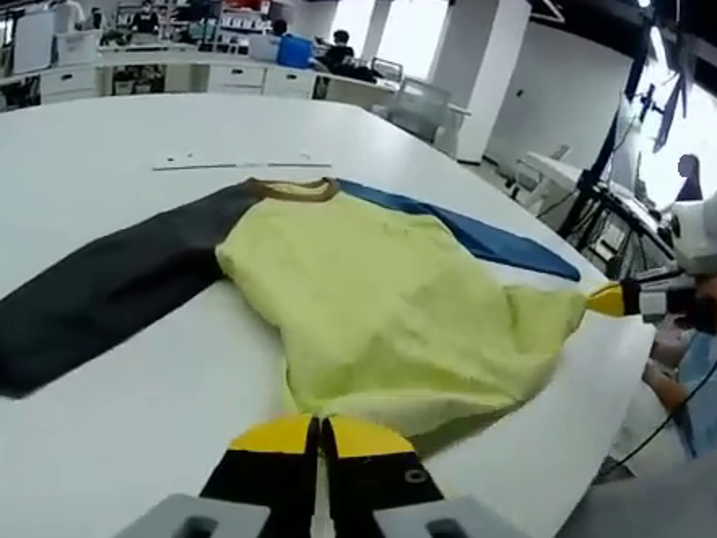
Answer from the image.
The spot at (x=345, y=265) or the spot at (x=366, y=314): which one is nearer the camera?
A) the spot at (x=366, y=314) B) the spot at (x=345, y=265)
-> A
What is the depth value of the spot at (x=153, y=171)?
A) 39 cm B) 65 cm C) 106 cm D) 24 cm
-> A
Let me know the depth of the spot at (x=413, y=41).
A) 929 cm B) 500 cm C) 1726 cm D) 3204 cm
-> B
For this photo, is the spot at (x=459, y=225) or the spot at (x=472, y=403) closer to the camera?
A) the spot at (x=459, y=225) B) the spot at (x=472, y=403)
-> B
